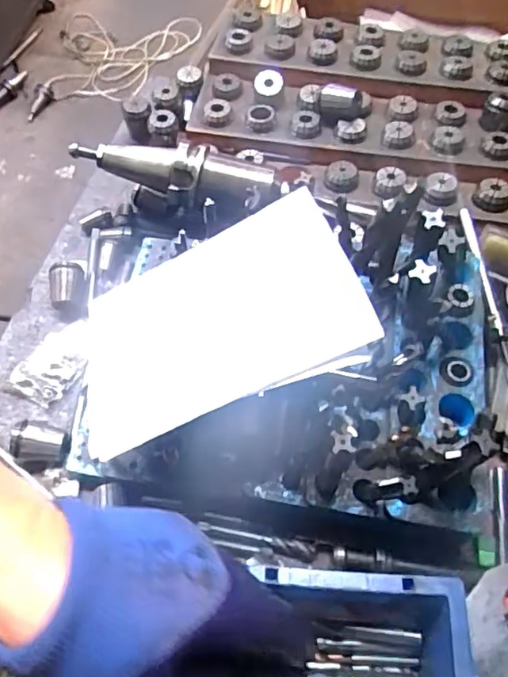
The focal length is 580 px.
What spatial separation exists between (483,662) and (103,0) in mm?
2453

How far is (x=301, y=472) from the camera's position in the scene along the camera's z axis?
406 mm

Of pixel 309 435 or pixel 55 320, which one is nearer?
pixel 309 435

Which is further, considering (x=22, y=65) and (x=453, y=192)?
(x=22, y=65)

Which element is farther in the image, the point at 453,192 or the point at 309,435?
the point at 453,192

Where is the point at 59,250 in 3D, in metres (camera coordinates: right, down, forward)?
(-0.192, -0.087, 0.555)

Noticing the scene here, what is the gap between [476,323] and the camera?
18.05 inches

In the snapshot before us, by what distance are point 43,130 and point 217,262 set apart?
156.5 cm

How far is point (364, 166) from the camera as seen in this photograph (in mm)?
553

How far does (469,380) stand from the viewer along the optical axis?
43.5 cm

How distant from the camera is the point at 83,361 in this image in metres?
0.492

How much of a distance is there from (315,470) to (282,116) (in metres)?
0.355

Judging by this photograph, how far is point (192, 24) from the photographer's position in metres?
1.866

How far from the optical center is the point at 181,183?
50.4 centimetres

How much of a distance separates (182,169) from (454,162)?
25.3 cm

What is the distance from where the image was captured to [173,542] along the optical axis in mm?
267

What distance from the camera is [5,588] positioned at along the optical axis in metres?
0.229

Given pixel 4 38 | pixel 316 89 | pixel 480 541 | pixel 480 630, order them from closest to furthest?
pixel 480 630
pixel 480 541
pixel 316 89
pixel 4 38

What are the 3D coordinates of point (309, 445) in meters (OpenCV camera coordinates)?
(0.038, 0.074, 0.407)

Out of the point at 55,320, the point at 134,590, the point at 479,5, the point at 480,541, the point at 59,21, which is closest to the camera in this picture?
the point at 134,590

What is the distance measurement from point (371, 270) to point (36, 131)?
1.593m

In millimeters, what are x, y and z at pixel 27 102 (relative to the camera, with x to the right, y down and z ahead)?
(-715, -744, 1753)

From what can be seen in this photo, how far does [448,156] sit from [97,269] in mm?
346
